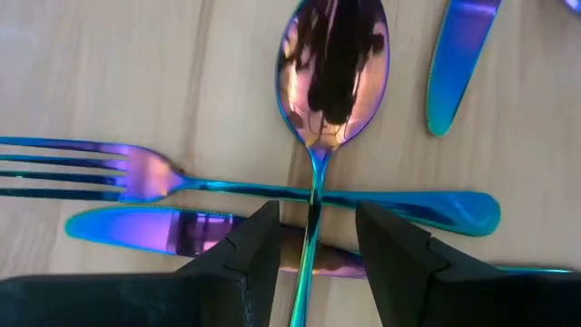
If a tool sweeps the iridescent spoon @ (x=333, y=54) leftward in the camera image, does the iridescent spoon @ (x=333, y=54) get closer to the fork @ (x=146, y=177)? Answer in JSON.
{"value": "yes"}
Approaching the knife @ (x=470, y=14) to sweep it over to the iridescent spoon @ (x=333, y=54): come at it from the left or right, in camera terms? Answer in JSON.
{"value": "right"}
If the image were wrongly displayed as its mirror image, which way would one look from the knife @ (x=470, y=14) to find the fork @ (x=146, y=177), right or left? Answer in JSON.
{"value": "right"}
